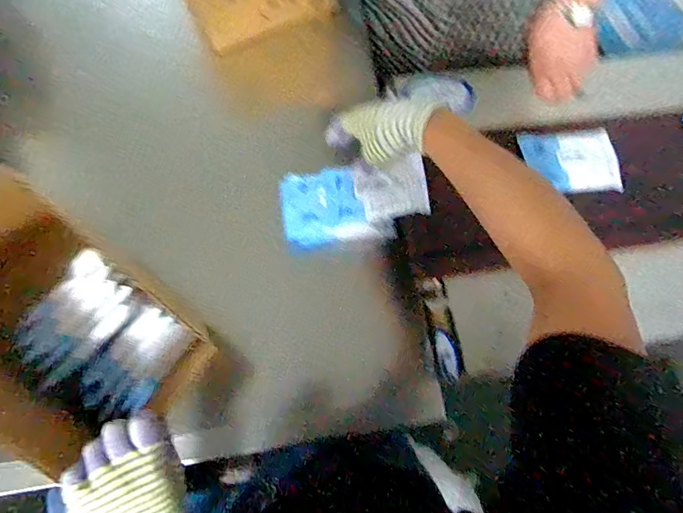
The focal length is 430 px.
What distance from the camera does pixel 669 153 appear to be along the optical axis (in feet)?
2.467

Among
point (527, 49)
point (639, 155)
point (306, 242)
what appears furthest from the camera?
point (639, 155)

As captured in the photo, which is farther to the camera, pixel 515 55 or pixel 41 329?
pixel 515 55

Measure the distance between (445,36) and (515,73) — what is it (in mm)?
127

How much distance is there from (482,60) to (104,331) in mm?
670

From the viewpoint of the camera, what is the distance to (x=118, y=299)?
0.460m

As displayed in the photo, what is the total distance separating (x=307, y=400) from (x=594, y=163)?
0.536 m

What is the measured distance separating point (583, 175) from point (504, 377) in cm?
33.7

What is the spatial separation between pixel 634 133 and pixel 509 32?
0.394 metres

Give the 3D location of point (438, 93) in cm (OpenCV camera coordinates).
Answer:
(14.6, -24.6, 64.5)

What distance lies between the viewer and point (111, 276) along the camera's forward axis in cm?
46.0

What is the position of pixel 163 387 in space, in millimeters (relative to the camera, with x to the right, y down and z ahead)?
(-200, 147, 476)

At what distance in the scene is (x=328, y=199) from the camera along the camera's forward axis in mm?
573

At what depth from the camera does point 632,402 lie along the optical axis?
29.5cm

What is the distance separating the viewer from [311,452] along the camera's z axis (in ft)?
1.937

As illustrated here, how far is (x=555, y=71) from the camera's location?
64.7cm

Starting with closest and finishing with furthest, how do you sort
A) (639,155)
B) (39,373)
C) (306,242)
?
(39,373)
(306,242)
(639,155)

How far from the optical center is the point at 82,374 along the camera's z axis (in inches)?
17.48

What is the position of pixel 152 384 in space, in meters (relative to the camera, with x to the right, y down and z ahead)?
(-0.210, 0.143, 0.471)

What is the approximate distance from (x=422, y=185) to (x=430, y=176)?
1.5cm

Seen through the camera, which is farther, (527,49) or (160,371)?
(527,49)

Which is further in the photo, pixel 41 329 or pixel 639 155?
pixel 639 155

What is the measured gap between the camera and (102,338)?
0.452 metres
